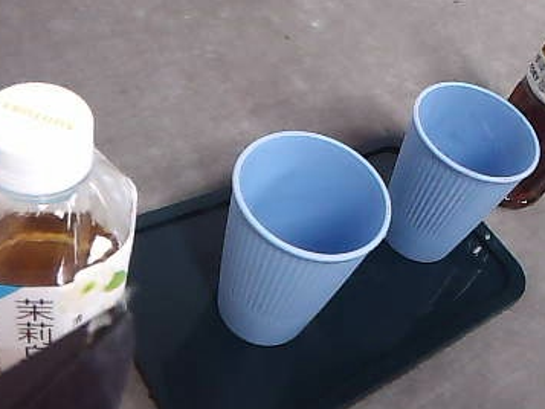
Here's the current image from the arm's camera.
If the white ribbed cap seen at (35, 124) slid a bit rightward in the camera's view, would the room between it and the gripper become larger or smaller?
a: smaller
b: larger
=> a
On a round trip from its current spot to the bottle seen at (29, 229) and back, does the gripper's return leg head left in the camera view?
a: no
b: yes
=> a
